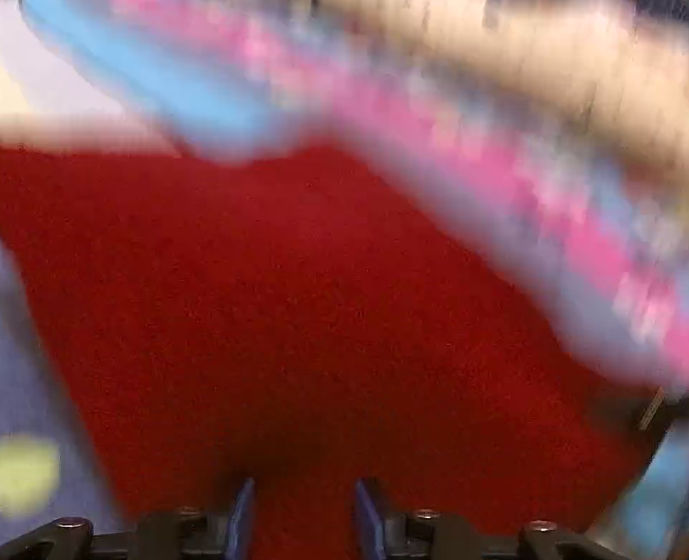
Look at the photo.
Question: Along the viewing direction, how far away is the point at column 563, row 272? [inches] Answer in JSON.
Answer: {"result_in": 17.2}

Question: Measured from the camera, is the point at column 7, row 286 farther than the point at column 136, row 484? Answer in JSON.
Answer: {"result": true}

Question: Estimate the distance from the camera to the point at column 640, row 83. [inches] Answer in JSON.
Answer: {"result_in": 26.9}

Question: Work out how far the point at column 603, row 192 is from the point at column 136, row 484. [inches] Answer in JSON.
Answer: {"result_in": 25.7}

